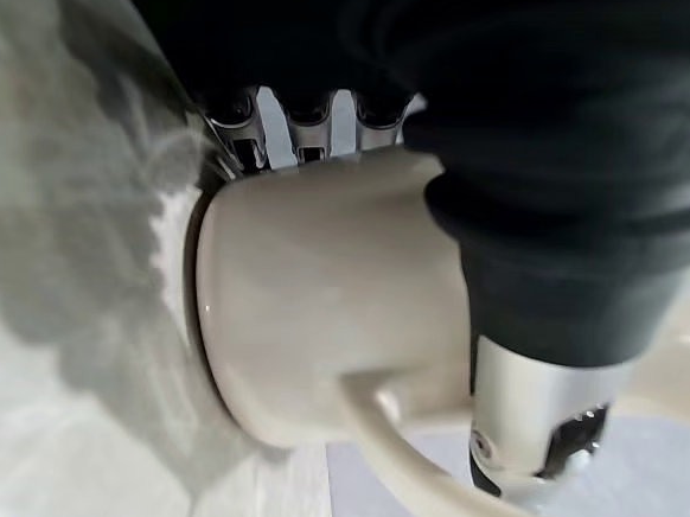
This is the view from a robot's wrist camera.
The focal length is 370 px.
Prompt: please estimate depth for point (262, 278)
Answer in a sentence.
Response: It's about 9.4 cm away.

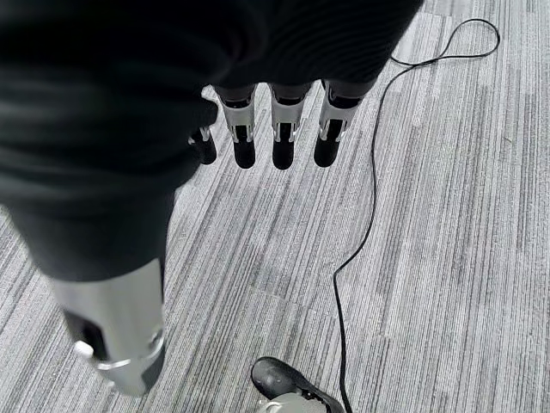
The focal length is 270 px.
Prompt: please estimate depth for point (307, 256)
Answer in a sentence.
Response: It's about 62.7 cm away.

